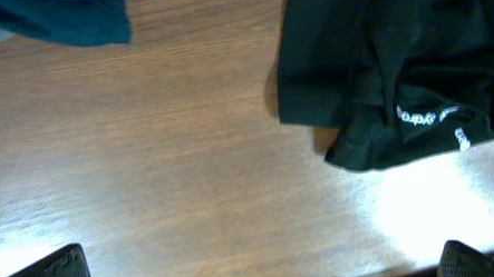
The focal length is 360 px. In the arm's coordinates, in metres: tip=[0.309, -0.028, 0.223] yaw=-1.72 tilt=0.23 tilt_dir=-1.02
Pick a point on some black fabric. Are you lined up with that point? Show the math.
Black fabric: pixel (452, 46)
Where the gripper would land: (218, 90)
Error right in the image ≈ 0.196 m
Error up in the image ≈ 0.041 m
Image right, in the arm's axes = (cos(yaw), sin(yaw)) = (cos(-1.72), sin(-1.72)) = (-0.149, -0.989)
Image up, in the arm's axes = (-sin(yaw), cos(yaw)) = (0.989, -0.149)
Move = error right × image right + error up × image up = 0.196 × (-0.149, -0.989) + 0.041 × (0.989, -0.149) = (0.011, -0.200) m
Goal = tip + move = (0.309, -0.028) + (0.011, -0.200) = (0.320, -0.228) m
Distance to move = √(0.011² + (-0.200)²) = 0.200 m
Lined up (within 0.02 m)? 0.200 ≥ 0.02, so no
